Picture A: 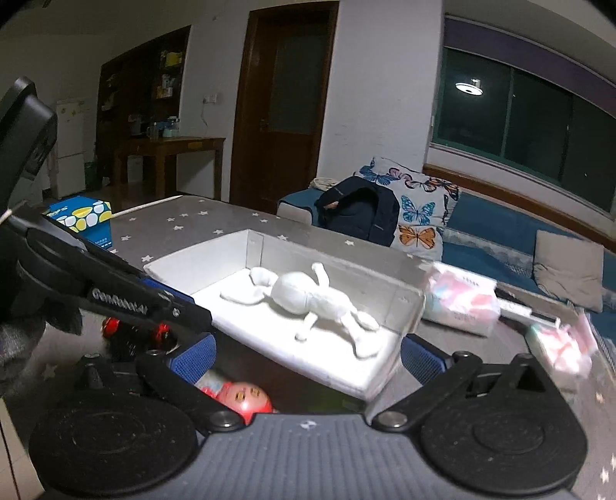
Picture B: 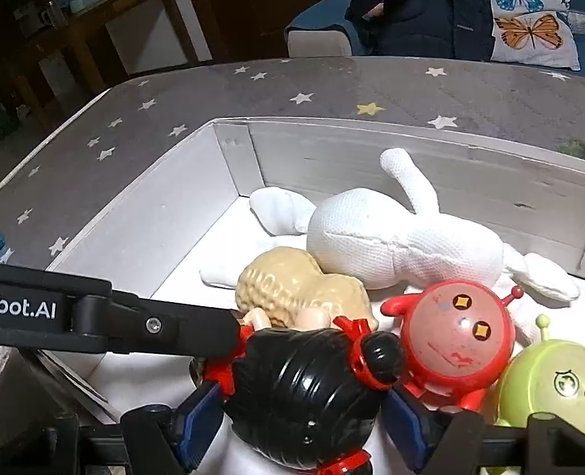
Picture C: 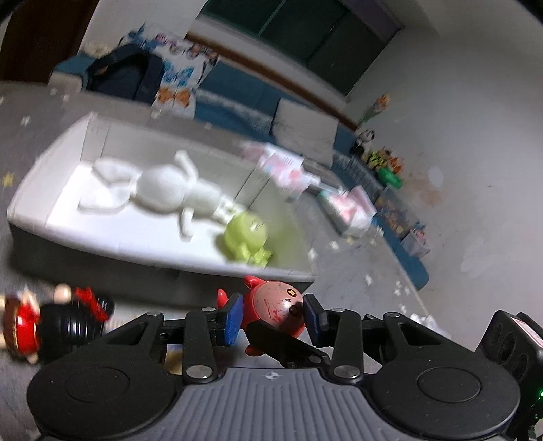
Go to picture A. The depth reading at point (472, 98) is 6.3 ft.
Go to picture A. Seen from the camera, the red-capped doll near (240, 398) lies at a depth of 0.6 ft.
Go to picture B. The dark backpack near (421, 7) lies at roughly 3.4 ft from the camera.
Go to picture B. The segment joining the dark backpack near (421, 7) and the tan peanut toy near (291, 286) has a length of 3.7 ft.
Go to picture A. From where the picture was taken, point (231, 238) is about 1.4 ft away.
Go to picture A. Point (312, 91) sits 7.0 ft from the camera.
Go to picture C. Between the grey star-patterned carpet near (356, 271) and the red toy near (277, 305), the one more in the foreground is the red toy.
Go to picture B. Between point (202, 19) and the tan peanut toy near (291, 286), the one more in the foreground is the tan peanut toy near (291, 286).
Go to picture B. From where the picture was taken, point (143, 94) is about 2.0 ft away.
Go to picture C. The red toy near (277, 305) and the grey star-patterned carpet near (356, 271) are 1.1 ft apart.
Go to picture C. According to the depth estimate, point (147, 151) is 0.9 ft from the camera.
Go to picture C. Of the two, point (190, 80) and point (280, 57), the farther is point (280, 57).
